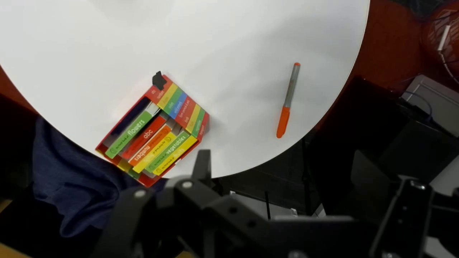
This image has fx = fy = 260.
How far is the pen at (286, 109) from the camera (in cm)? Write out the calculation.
Real span ≈ 13.7 cm
Edges: (279, 138), (298, 62)
Span in pixels = √((298 − 279)² + (138 − 62)²) = 78 px
Distance = focal length × real span / span in pixels = 260 × 13.7 / 78 = 45.7 cm
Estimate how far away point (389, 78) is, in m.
1.186
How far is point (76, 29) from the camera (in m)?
0.418
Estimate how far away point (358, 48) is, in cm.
41.6
